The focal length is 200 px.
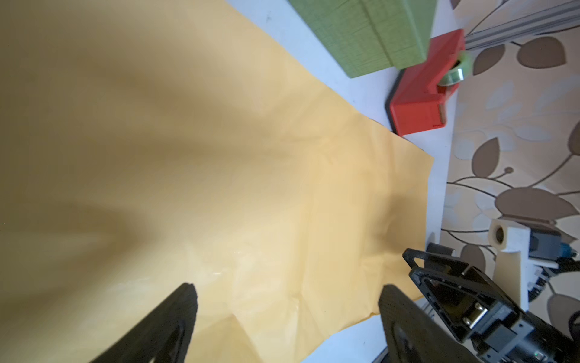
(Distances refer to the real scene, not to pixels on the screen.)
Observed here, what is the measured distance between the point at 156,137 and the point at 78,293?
0.08 m

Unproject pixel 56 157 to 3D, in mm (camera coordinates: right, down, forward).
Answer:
(-104, -10, 90)

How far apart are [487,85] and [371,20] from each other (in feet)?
2.31

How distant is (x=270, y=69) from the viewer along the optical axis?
160mm

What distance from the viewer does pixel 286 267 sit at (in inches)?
7.45

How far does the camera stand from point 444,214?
65.5cm

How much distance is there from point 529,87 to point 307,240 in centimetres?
76.7

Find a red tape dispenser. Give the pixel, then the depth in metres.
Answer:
[423, 94], 0.268 metres

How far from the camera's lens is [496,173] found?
57.5 centimetres

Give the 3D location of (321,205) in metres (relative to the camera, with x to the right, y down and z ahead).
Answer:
(0.034, 0.024, 0.216)

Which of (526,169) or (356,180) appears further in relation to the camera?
(526,169)

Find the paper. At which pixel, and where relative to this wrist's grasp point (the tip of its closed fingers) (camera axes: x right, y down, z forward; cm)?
(220, 157), offset (-4.7, -6.6, 4.5)

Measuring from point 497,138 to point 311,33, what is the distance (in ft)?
2.29

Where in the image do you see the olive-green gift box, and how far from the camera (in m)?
(370, 31), 0.167 m

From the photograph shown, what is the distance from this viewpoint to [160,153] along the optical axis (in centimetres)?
11.6

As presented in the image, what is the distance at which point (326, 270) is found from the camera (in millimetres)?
233

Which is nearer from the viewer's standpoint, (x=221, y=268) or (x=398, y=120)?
(x=221, y=268)

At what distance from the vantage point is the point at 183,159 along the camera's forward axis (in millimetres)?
124

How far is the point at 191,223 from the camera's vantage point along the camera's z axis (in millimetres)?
130

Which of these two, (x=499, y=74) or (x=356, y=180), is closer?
(x=356, y=180)
